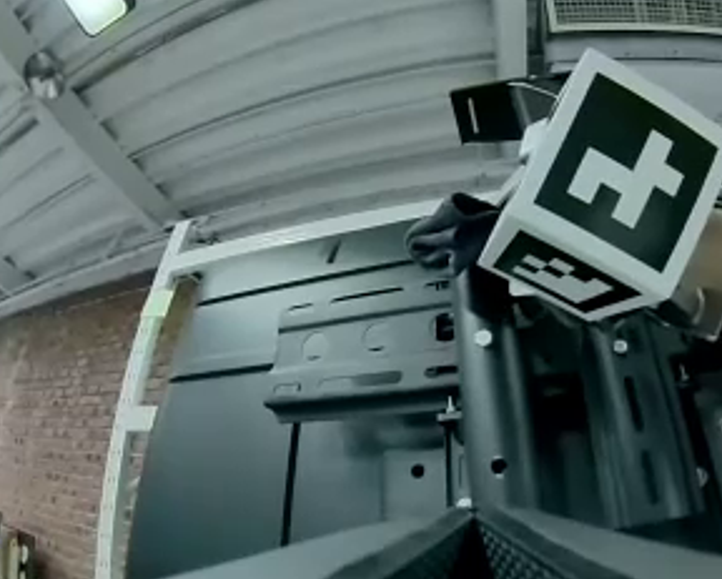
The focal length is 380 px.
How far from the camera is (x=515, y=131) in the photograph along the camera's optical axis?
0.58 m

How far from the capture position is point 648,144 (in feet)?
0.32

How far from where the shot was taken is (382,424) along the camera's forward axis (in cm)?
39.4

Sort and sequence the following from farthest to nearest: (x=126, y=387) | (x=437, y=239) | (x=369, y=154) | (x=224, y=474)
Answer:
(x=369, y=154), (x=126, y=387), (x=224, y=474), (x=437, y=239)

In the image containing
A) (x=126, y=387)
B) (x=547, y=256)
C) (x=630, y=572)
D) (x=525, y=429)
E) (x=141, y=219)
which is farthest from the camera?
(x=141, y=219)

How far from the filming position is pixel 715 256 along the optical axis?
141 mm

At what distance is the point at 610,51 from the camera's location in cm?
104.3

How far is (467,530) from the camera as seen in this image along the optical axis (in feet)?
0.30

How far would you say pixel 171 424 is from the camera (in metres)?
0.53

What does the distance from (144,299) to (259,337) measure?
6.568ft

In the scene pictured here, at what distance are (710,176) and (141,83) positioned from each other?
222.8 centimetres

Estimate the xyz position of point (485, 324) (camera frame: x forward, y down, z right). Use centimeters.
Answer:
(26.6, 2.5, 9.0)

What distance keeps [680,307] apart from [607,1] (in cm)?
139.5

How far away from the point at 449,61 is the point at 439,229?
5.145 feet

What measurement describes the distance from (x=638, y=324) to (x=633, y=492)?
0.14m

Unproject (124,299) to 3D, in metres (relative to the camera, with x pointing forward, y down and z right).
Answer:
(2.319, 0.042, -1.487)

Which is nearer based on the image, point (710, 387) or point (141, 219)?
point (710, 387)

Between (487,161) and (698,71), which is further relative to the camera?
(487,161)

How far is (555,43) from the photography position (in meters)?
1.09

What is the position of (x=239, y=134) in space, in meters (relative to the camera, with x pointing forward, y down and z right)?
(1.937, -0.791, -0.640)

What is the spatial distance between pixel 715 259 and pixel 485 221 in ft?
0.47

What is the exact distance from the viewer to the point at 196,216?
248.5cm

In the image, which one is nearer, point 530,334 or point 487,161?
point 530,334
